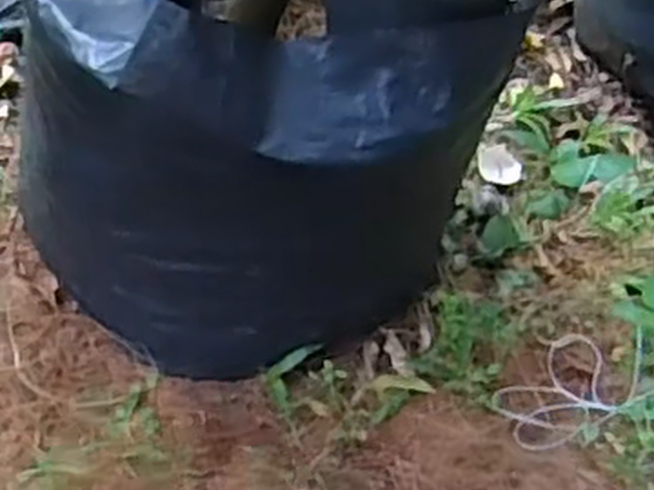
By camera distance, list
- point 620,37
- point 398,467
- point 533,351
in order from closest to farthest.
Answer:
1. point 398,467
2. point 533,351
3. point 620,37

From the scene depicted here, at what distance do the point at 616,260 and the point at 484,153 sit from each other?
15.3 centimetres

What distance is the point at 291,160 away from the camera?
0.618 m

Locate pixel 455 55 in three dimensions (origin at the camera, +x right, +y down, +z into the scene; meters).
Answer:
(0.077, -0.114, 0.625)

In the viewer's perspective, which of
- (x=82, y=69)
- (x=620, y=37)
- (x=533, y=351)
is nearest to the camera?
(x=82, y=69)

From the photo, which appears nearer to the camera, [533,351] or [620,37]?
[533,351]

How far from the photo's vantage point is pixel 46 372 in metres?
0.773

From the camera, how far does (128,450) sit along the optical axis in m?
0.746

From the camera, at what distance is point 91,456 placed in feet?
2.426

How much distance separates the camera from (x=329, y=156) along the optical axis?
0.624 meters

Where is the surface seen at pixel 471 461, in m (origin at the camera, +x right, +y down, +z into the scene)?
(0.104, 0.156, 0.763)

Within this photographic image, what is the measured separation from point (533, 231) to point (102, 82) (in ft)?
1.515

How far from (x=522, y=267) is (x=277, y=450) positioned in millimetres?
280

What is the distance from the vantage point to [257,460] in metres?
0.758

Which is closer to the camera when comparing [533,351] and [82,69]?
[82,69]

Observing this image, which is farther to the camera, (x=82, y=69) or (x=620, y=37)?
(x=620, y=37)

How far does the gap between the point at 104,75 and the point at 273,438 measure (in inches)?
12.03

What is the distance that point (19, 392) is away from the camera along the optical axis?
0.759 meters

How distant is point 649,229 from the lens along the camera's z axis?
3.073 ft

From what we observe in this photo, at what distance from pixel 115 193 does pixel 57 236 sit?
4.71 inches

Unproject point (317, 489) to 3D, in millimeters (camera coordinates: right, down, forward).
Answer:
(-7, 170, 739)

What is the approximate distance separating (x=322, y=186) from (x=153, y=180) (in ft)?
0.340

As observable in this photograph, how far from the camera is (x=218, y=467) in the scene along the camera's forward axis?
0.748m
